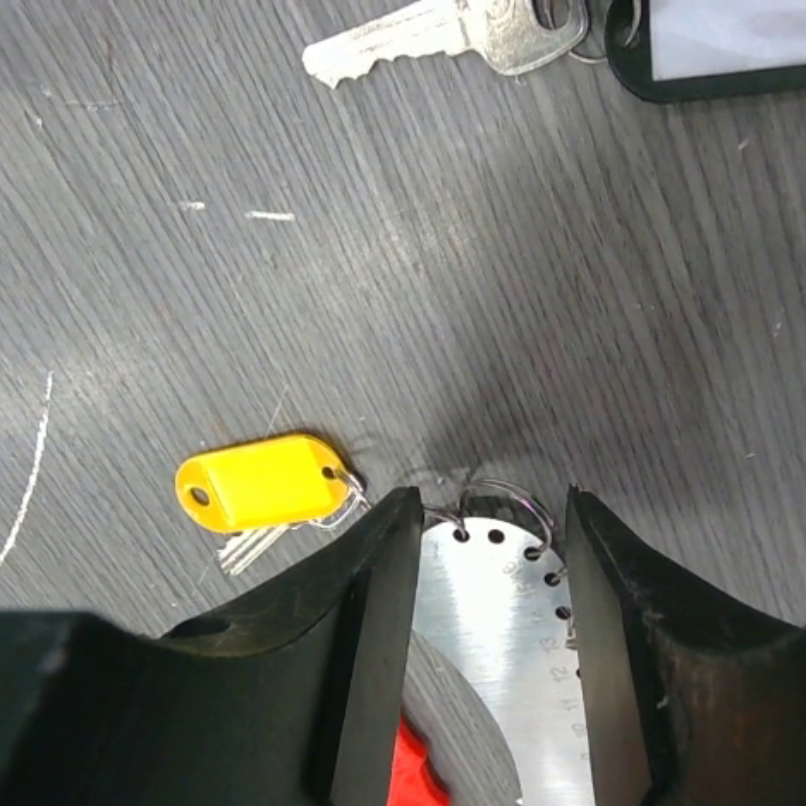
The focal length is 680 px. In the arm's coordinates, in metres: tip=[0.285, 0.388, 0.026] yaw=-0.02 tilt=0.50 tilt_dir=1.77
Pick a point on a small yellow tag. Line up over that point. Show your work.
Small yellow tag: pixel (282, 480)
Going straight down, the gripper lands at: (496, 479)
Gap right in the image ≈ -0.052 m
Gap up in the image ≈ -0.003 m
Image right, in the arm's axes = (cos(yaw), sin(yaw)) = (cos(-0.02), sin(-0.02)) = (1.000, -0.020)
Image up, in the arm's axes = (-sin(yaw), cos(yaw)) = (0.020, 1.000)
Move = gap right × image right + gap up × image up = -0.052 × (1.000, -0.020) + (-0.003) × (0.020, 1.000) = (-0.052, -0.002) m
Target = tip + move = (0.285, 0.388) + (-0.052, -0.002) = (0.233, 0.386) m
Distance to move = √((-0.052)² + (-0.002)²) = 0.052 m
Lined up already (within 0.02 m)? 0.052 ≥ 0.02, so no
